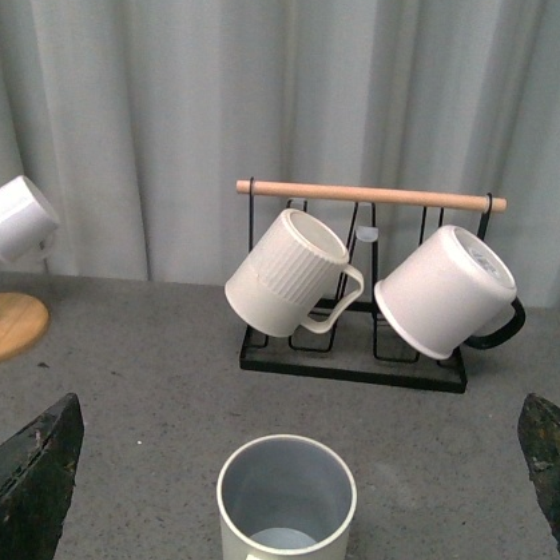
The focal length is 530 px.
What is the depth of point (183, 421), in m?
0.48
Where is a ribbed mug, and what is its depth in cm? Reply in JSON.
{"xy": [286, 271], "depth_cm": 46.8}
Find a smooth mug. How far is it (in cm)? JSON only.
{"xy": [447, 289], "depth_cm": 43.9}
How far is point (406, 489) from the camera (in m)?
0.42
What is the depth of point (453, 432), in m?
0.47
